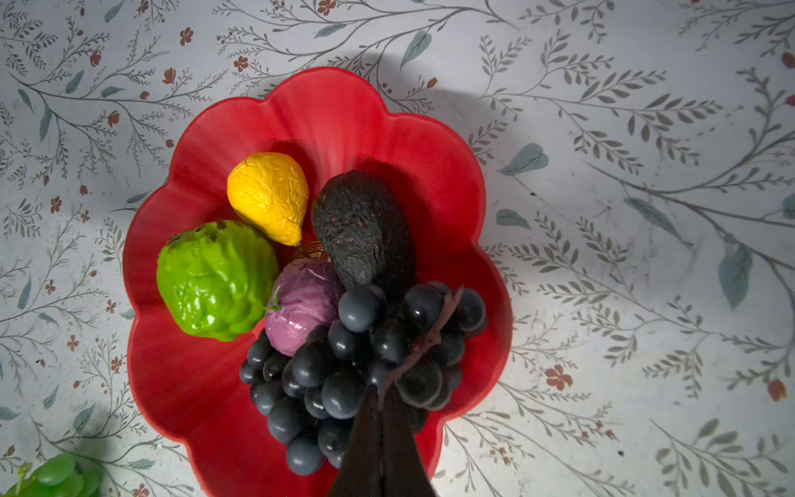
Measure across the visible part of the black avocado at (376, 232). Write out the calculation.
Physical size ≈ 4.9 cm
Opposite edges: (329, 256), (405, 218)
Apparent size = √((405 - 329)² + (256 - 218)²) = 85 px
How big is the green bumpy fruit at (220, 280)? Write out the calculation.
Physical size ≈ 6.7 cm
Opposite edges: (197, 227), (244, 333)
Apparent size = √((244 - 197)² + (333 - 227)²) = 116 px
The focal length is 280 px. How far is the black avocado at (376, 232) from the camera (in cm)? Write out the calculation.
Distance = focal length × physical size / apparent size = 280 × 4.9 / 85 = 16.1 cm
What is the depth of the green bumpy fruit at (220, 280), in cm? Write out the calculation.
Distance = focal length × physical size / apparent size = 280 × 6.7 / 116 = 16.2 cm
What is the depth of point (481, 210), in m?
0.146
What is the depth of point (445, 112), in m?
0.207
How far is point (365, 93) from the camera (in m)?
0.169
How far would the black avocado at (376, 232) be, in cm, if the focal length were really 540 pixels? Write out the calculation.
Distance = focal length × physical size / apparent size = 540 × 4.9 / 85 = 31.1 cm
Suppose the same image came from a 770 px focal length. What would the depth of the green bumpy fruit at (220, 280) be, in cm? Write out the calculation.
Distance = focal length × physical size / apparent size = 770 × 6.7 / 116 = 44.5 cm
